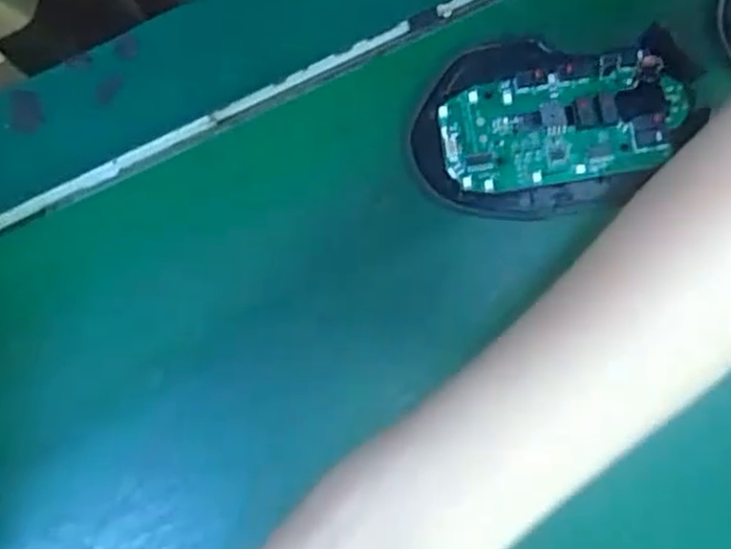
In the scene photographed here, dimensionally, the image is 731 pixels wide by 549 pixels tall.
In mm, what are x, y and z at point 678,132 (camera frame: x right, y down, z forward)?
(124, -56, 251)

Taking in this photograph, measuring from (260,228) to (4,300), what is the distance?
0.360ft

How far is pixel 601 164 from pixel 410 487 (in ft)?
0.463

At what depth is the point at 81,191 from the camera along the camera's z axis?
301 mm

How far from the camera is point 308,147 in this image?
0.932ft

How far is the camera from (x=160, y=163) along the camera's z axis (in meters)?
0.295

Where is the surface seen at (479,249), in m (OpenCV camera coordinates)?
(0.046, -0.011, 0.270)

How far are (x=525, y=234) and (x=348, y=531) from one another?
128 millimetres

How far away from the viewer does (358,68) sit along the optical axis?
283 mm

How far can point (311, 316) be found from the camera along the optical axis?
0.925 feet

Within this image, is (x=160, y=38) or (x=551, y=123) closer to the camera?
(x=551, y=123)

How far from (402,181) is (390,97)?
0.036 m

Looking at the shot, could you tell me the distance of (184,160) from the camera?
293 mm

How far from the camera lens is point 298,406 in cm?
27.8

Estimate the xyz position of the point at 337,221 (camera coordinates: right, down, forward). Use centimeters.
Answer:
(-0.9, -2.2, 28.2)

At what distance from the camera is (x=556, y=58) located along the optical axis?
257 mm

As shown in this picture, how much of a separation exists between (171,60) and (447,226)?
0.135 m

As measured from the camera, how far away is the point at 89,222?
304 millimetres

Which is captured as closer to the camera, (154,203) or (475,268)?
(475,268)

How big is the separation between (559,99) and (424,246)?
8.0 cm
